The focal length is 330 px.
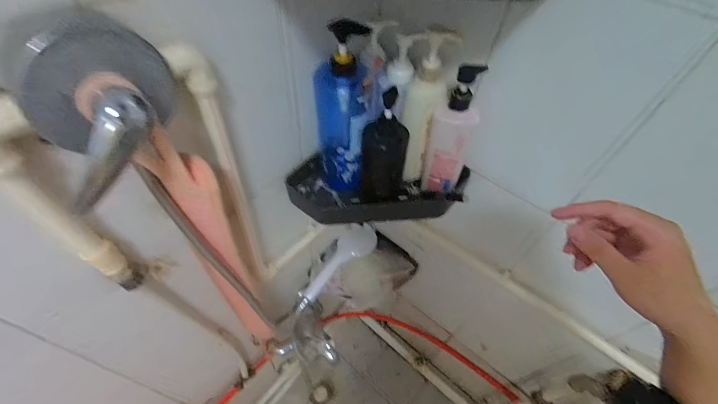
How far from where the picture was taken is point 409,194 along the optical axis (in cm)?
60.0

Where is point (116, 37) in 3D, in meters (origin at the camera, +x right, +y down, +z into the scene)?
(-0.182, -0.123, 0.247)

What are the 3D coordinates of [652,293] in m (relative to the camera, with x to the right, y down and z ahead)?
(0.244, 0.076, 0.274)

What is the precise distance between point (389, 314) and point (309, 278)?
441 millimetres

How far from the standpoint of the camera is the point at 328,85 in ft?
1.534

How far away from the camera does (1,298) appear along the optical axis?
0.331 meters

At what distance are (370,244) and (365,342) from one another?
2.257 ft

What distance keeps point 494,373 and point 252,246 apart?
81.6cm

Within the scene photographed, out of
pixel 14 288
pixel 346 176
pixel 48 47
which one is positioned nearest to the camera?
pixel 48 47

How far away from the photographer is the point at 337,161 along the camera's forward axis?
0.543 m

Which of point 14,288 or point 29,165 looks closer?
point 29,165

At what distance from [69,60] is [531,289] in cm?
74.1

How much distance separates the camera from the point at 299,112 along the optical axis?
502 millimetres

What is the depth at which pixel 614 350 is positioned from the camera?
1.899 ft

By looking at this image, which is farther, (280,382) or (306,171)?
(280,382)

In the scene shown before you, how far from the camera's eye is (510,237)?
636 millimetres

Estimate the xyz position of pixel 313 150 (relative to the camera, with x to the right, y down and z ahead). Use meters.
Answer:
(-0.076, -0.085, 0.549)

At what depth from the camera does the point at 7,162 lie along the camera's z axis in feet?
0.811

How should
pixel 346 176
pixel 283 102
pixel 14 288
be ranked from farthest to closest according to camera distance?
pixel 346 176, pixel 283 102, pixel 14 288

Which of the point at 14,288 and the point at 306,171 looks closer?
the point at 14,288

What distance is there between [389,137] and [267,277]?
0.356m

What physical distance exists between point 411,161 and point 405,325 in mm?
760

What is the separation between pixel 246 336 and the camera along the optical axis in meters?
0.794
